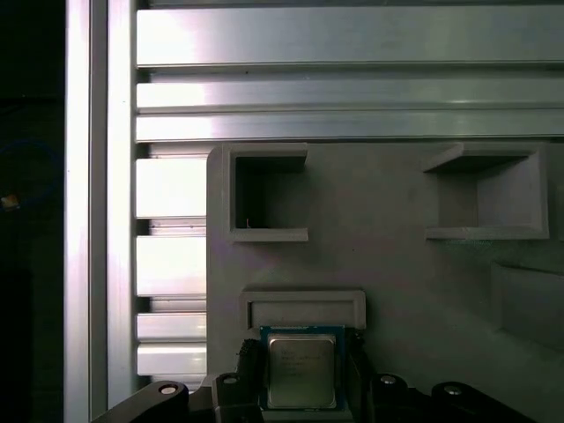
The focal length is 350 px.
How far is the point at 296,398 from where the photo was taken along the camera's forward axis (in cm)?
15.1

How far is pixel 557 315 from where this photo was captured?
5.32 inches

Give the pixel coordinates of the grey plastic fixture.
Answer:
[397, 265]

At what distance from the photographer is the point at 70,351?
7.05 inches

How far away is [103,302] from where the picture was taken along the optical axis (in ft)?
0.600

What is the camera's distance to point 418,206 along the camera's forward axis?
17.4cm

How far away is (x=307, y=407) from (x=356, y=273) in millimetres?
65

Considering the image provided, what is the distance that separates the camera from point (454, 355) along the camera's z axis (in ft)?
0.564

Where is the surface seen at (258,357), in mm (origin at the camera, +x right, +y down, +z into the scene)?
(-9, 57, 140)

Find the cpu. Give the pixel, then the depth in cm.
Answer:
[299,368], 15.0 cm

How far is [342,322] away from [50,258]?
113.7 cm

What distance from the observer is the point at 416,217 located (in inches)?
6.86

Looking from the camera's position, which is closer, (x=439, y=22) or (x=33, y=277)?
(x=439, y=22)

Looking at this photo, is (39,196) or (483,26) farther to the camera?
(39,196)

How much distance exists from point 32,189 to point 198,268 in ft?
3.705

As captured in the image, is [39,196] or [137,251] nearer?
[137,251]

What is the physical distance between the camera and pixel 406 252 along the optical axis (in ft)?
0.570

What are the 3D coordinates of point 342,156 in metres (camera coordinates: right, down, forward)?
(0.031, -0.030, 0.176)

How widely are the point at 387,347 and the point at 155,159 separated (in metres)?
0.153
